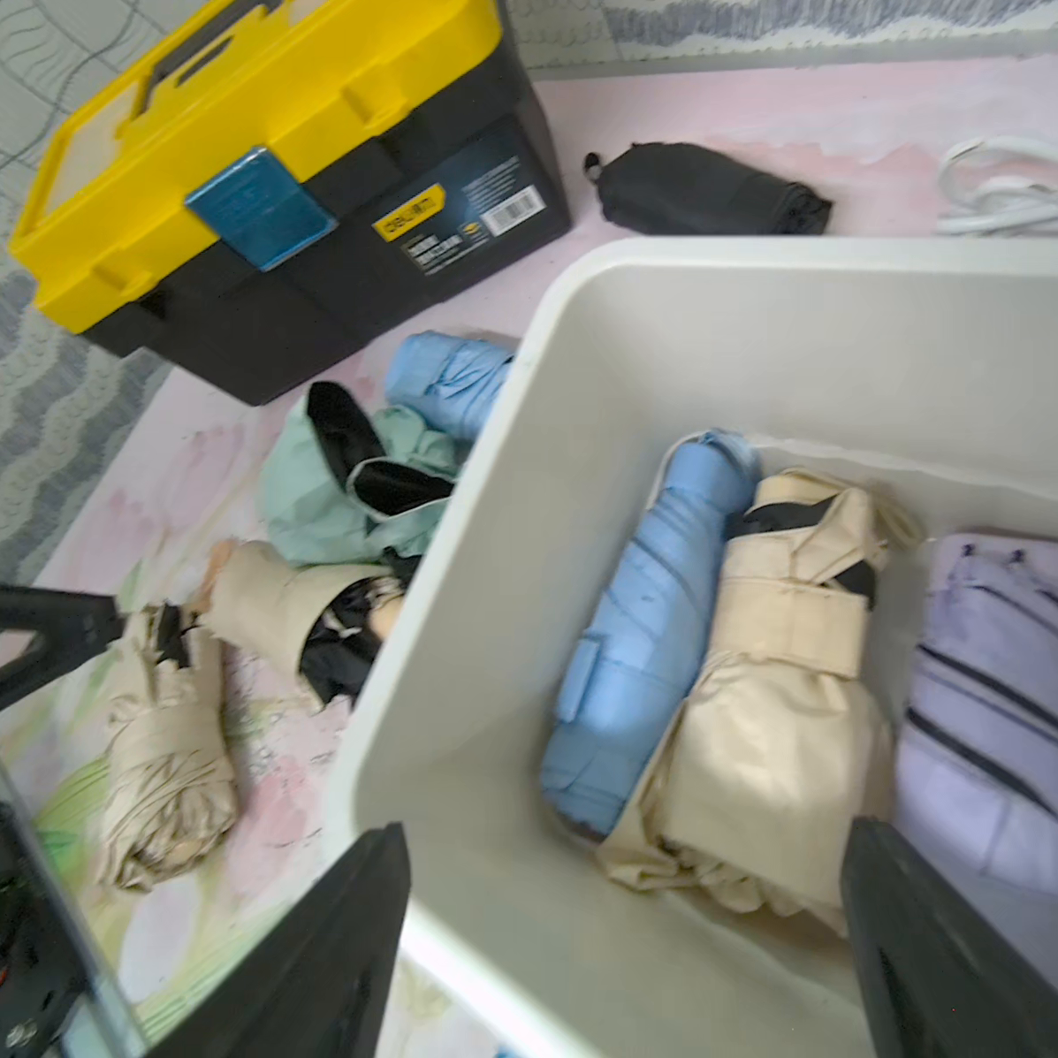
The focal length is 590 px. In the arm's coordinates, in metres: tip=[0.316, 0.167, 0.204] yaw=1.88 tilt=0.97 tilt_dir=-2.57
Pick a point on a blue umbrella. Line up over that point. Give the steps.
Blue umbrella: pixel (632, 633)
Spot straight below the gripper: (752, 848)
Offset right in the image ≈ -0.040 m
Offset up in the image ≈ 0.071 m
Image right, in the arm's axes = (cos(yaw), sin(yaw)) = (cos(1.88), sin(1.88)) = (-0.304, 0.953)
Image up, in the arm's axes = (-sin(yaw), cos(yaw)) = (-0.953, -0.304)
Move = offset right × image right + offset up × image up = -0.040 × (-0.304, 0.953) + 0.071 × (-0.953, -0.304) = (-0.056, -0.060) m
Goal = tip + move = (0.316, 0.167) + (-0.056, -0.060) = (0.260, 0.107) m
Distance to move = √((-0.056)² + (-0.060)²) = 0.082 m
Lined up to begin with (within 0.02 m)? 0.082 ≥ 0.02, so no
